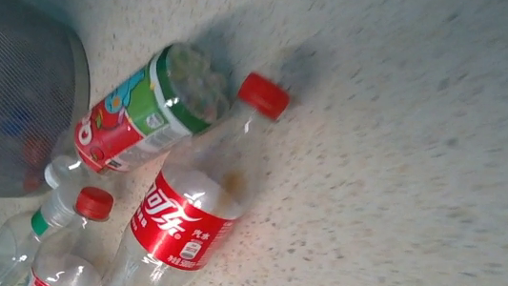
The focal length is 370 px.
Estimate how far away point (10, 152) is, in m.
0.342
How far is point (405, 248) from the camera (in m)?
0.205
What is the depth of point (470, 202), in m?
0.188
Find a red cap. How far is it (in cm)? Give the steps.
Position in the image: (261, 93)
Opposite edges: (244, 82), (283, 109)
Apparent span = sqrt((283 - 244)^2 + (109 - 82)^2) = 47 px
Actual span ≈ 2.8 cm
Depth = focal length * actual span / apparent span = 370 * 2.8 / 47 = 22.0 cm
